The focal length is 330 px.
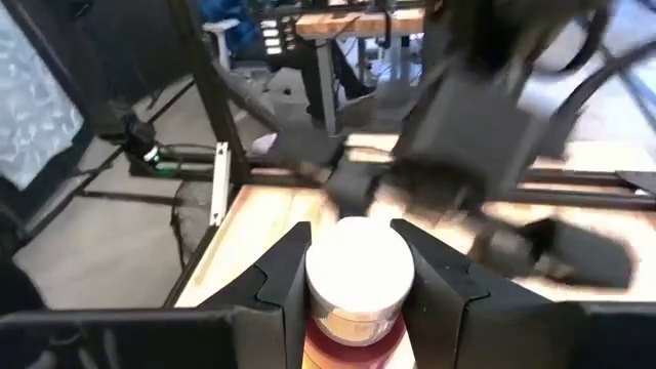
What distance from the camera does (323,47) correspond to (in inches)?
60.17

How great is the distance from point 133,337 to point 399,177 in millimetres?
157

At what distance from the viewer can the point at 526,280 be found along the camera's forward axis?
0.158 meters

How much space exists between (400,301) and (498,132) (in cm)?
8.3

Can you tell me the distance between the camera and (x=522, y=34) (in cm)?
15.3

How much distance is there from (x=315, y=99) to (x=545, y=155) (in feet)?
5.591

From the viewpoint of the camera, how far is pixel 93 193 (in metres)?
2.110

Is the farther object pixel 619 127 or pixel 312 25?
pixel 619 127

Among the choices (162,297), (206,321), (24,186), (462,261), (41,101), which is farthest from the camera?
(41,101)

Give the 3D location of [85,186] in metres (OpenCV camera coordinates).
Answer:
(-1.586, 0.018, 2.177)

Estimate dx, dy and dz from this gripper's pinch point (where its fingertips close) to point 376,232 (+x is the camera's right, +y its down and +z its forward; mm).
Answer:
(3, -5, -20)

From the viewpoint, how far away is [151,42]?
118.08 inches

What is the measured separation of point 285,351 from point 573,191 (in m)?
0.657

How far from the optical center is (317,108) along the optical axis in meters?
1.801

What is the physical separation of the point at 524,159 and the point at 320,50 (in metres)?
1.544

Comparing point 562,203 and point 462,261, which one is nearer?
point 462,261

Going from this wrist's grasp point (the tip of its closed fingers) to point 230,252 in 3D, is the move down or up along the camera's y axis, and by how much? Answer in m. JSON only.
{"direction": "down", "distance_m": 0.100}

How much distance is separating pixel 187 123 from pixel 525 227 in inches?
110.38

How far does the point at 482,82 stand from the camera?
128 mm

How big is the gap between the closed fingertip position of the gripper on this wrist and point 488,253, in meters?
0.089

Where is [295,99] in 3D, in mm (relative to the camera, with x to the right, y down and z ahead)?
(-230, -643, 2566)

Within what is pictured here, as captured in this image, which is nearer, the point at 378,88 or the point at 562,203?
the point at 562,203

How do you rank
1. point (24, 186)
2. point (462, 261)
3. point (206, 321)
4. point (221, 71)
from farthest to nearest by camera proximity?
point (24, 186) > point (221, 71) > point (462, 261) > point (206, 321)

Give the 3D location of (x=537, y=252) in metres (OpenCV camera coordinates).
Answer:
(0.102, 0.033, 0.159)

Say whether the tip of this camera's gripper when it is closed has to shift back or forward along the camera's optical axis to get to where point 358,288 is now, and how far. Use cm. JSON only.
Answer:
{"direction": "back", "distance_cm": 3.1}

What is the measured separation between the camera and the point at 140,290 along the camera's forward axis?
1.506 metres

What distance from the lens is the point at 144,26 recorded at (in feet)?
9.527
